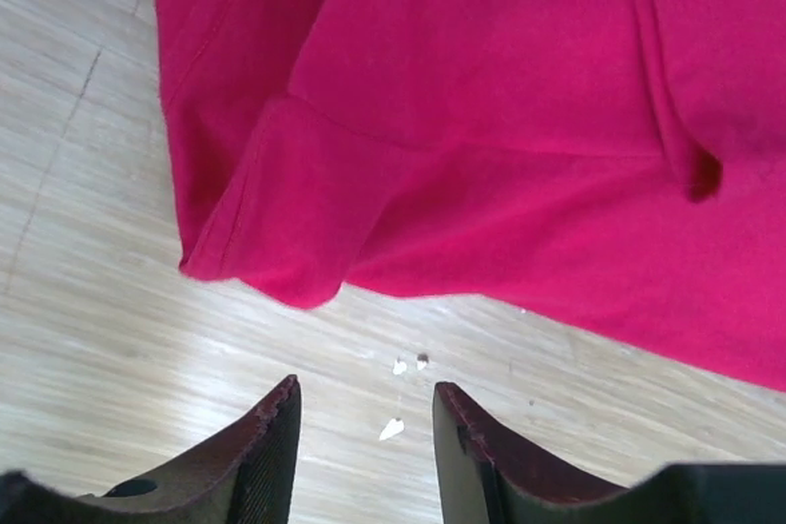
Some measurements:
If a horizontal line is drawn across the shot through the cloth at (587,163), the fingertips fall below it.
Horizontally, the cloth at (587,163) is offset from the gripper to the right.
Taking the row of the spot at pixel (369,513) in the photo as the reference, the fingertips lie above it.
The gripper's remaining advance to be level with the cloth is 3 inches.
